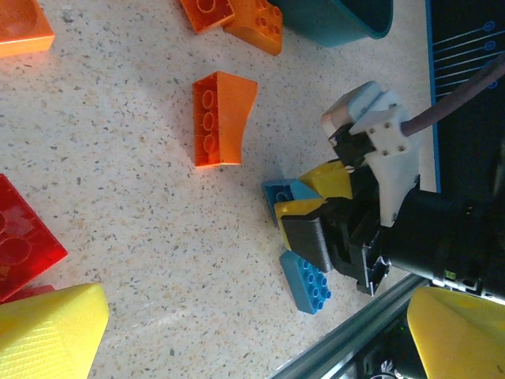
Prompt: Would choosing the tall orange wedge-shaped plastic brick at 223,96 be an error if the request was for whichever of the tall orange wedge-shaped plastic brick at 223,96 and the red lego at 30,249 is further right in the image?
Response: no

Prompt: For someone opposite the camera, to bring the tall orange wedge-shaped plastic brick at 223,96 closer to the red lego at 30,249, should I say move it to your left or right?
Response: right

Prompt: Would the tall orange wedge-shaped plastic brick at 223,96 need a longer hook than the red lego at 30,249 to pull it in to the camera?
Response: yes

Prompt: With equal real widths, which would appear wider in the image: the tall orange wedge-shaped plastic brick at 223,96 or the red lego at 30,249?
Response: the red lego

